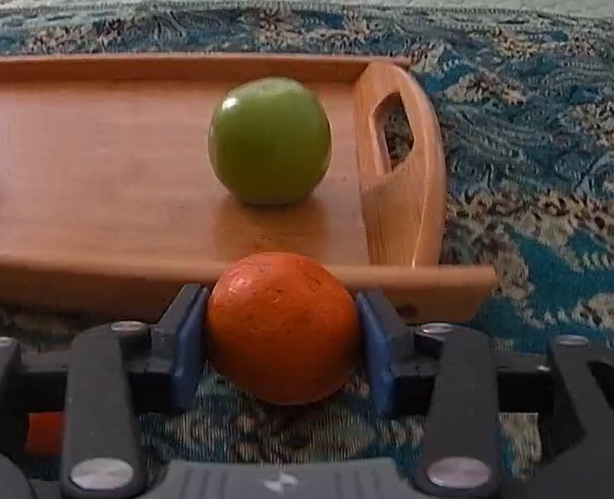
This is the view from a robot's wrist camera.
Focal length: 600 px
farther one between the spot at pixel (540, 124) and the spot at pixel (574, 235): The spot at pixel (540, 124).
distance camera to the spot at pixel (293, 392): 121mm.
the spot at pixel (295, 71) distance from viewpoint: 423mm.
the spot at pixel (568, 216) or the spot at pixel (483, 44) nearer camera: The spot at pixel (568, 216).
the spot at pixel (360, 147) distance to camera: 337mm.
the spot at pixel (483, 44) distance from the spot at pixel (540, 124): 198mm.
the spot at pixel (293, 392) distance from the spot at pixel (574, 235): 201mm.
